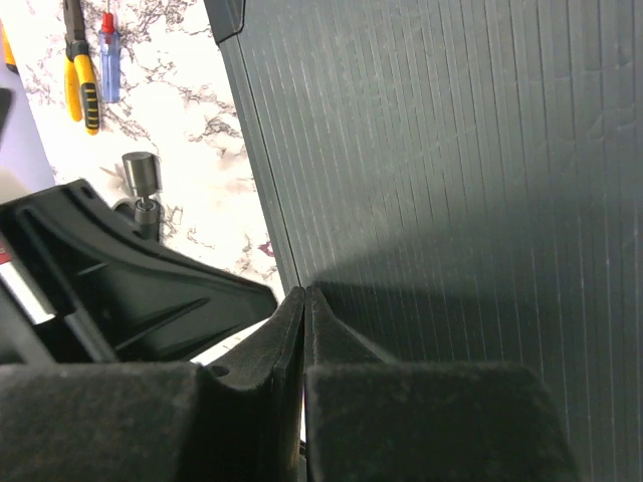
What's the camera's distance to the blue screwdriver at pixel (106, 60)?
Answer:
37.5 centimeters
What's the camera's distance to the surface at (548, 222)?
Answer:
8.7 centimeters
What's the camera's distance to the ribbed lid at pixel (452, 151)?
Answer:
9.5 centimeters
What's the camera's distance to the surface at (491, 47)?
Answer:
8.2 centimeters
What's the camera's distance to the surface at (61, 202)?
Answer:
17.4 centimeters
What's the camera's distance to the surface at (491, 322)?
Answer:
10.5 centimeters
